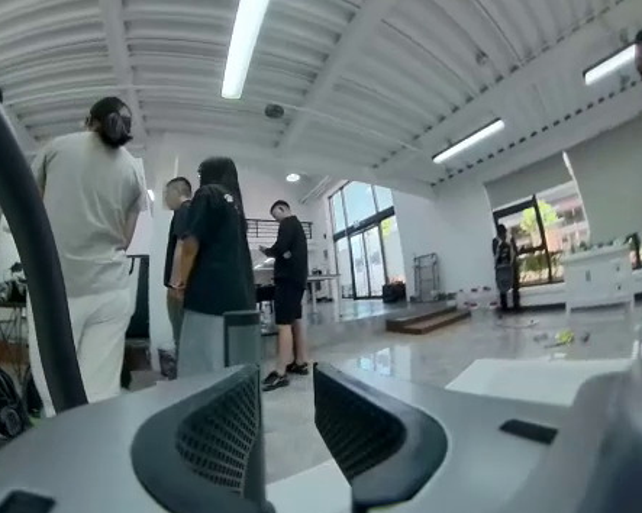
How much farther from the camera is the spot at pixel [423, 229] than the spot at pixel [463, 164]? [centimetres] 109
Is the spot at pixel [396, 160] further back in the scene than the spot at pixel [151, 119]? Yes.
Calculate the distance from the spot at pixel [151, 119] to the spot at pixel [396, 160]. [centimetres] 351
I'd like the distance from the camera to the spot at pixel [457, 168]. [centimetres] 398
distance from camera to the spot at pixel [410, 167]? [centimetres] 386
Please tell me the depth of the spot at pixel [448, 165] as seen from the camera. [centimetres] 387
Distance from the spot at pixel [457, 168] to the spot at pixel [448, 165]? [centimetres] 29
